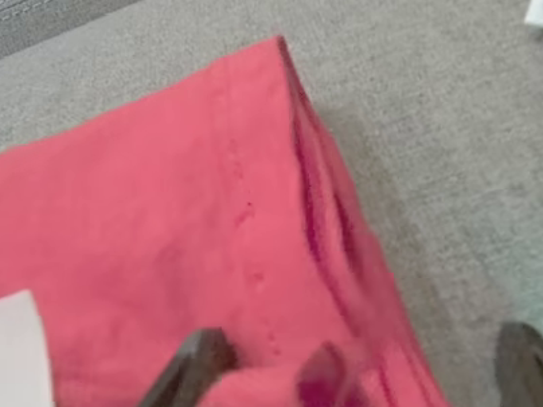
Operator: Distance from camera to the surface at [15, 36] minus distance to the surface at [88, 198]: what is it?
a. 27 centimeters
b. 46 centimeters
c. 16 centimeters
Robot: a
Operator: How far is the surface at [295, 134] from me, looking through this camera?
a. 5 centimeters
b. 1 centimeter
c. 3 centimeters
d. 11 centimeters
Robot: d
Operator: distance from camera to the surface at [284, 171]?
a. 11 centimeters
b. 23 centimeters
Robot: a
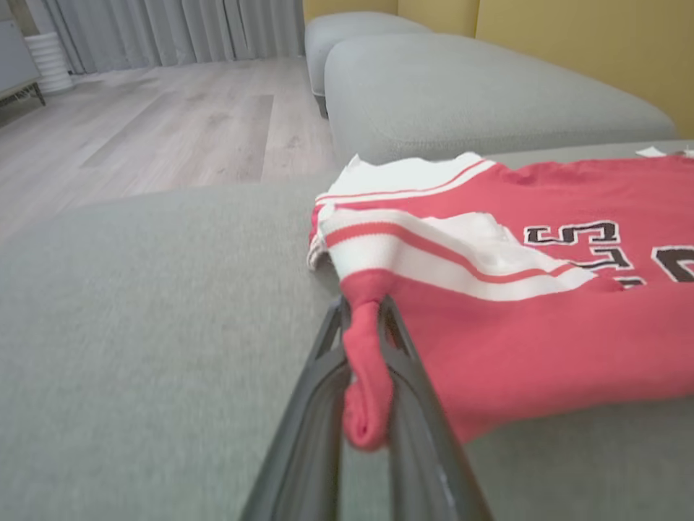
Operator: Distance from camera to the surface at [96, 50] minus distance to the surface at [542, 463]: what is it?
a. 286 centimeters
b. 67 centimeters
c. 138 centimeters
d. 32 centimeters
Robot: a
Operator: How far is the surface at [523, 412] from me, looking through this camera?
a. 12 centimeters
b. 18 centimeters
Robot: a
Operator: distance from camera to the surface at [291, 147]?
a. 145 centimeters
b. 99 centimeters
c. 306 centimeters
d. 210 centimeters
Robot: a
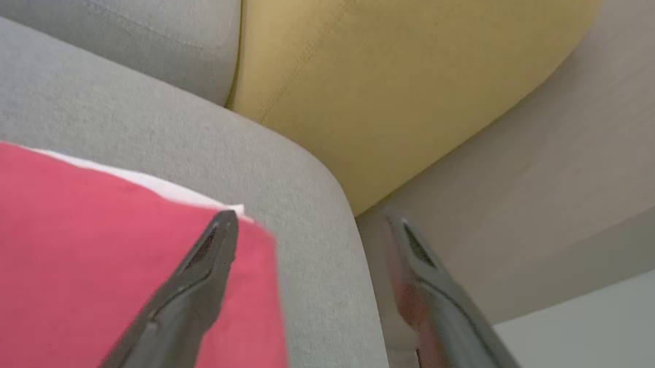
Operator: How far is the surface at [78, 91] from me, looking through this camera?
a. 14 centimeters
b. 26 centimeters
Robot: b
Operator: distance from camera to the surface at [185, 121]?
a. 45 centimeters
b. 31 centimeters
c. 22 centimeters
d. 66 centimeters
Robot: b
